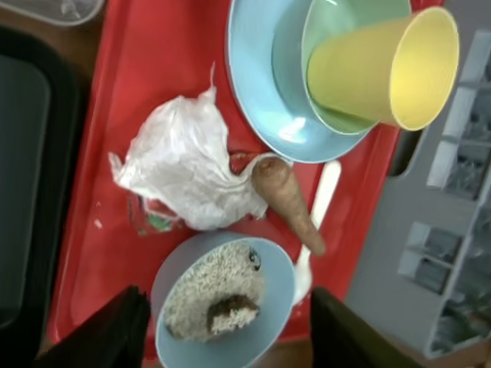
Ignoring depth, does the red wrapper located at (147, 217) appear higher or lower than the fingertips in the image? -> higher
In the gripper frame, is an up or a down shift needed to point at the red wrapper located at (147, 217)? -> down
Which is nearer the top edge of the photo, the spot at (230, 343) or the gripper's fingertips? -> the gripper's fingertips
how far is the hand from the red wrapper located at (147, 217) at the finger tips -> about 15.4 centimeters
